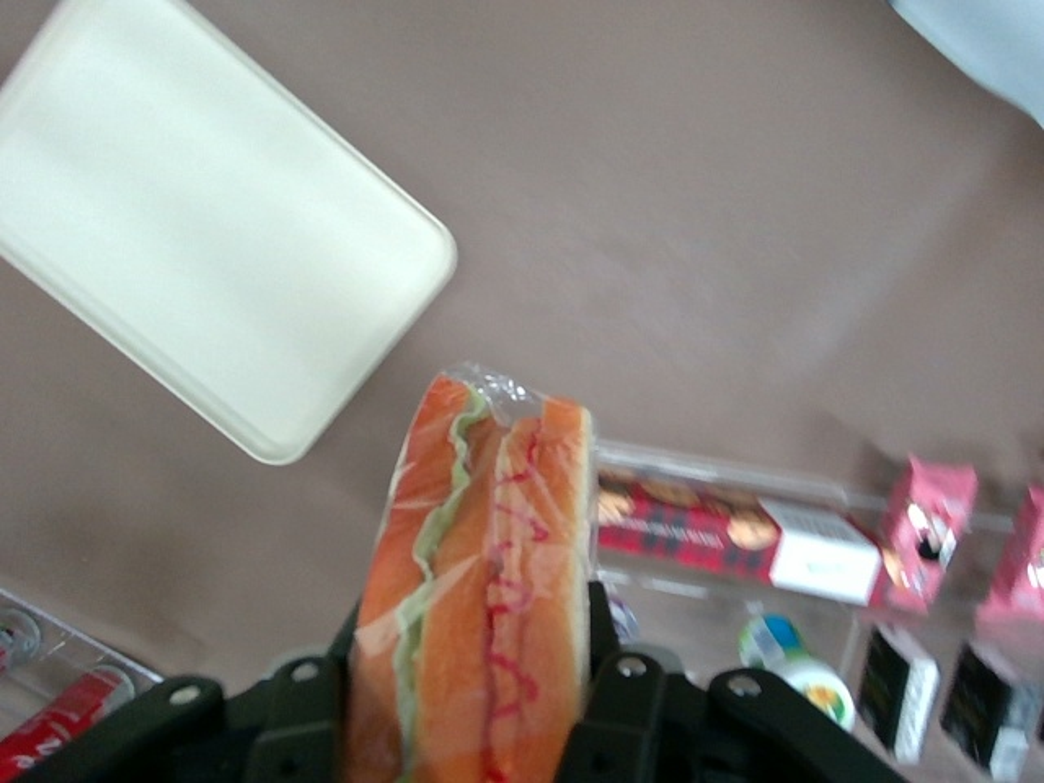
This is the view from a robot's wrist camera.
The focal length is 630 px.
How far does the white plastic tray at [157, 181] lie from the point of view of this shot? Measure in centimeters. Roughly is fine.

roughly 54 cm

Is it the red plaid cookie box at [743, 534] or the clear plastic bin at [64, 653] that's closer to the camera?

the red plaid cookie box

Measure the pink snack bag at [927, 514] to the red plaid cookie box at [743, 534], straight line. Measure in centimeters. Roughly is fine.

roughly 17 cm

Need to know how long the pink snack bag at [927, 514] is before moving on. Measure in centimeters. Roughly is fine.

roughly 12 cm

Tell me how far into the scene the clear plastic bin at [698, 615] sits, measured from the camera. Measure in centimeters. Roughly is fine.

roughly 56 cm

